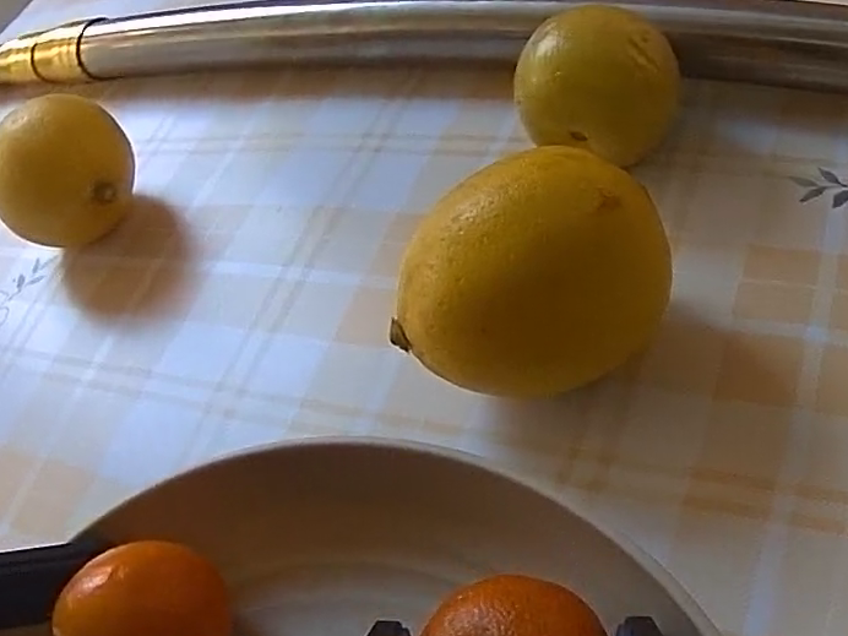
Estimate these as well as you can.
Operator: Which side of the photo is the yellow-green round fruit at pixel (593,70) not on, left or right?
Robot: left
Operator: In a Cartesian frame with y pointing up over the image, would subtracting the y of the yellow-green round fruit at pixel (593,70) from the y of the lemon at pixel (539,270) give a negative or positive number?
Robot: negative
